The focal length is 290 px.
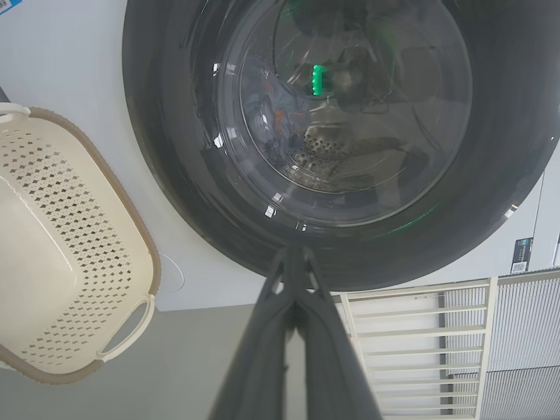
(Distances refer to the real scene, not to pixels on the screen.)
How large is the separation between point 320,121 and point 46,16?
0.355 metres

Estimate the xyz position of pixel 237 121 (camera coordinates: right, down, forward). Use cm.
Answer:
(-5.5, -11.8, 39.3)

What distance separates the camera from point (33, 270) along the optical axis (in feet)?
1.411

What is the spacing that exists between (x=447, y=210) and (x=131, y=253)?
1.535 feet

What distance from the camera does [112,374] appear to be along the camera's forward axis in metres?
0.506

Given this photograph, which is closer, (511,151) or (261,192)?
(511,151)

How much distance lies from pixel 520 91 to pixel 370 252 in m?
0.247

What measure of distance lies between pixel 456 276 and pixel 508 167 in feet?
0.661

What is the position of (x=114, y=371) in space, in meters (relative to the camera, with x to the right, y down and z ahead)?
(-0.296, 0.291, 0.511)

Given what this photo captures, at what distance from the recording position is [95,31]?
0.352 m

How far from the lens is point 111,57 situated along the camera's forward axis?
362 mm

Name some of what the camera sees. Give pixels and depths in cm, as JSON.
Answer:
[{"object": "drum", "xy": [320, 153], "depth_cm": 39.3}]

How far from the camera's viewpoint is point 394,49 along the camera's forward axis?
0.316m

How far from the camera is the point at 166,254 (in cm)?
50.2

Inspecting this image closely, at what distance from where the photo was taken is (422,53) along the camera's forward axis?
0.308m

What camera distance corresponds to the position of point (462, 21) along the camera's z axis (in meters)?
0.269
